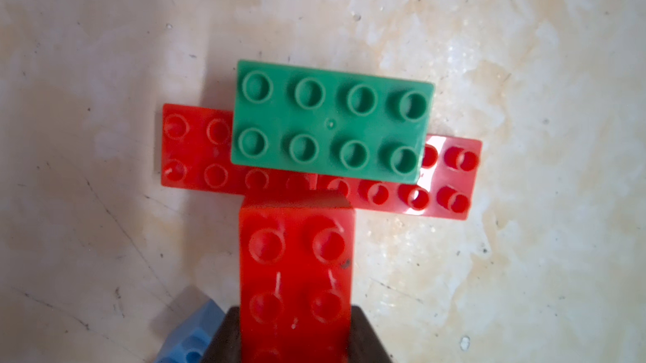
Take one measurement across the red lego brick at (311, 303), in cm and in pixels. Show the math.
Physical size: about 2.9 cm
Edge pixels: (241, 303), (350, 303)
Size in pixels = 350 - 241 = 109 px
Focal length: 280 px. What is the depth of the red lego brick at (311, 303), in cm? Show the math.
Depth = focal length * physical size / size in pixels = 280 * 2.9 / 109 = 7.4 cm
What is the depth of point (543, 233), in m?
0.136
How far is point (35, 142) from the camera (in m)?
0.128
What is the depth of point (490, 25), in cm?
11.9
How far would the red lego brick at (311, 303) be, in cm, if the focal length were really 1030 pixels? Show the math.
Depth = focal length * physical size / size in pixels = 1030 * 2.9 / 109 = 27.4 cm
